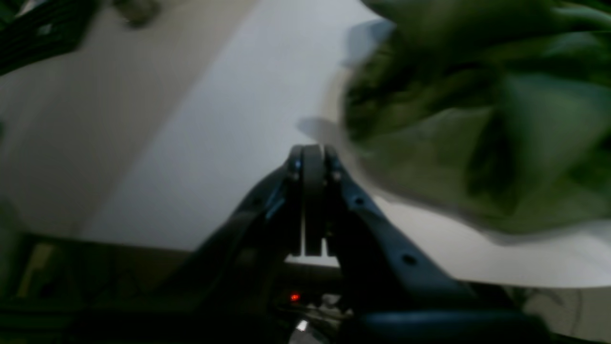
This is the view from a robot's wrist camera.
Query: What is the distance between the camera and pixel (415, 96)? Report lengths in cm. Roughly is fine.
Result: around 22 cm
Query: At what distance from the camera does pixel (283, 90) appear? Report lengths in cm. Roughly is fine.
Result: around 28 cm
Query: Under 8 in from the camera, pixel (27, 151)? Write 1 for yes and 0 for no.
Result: 0
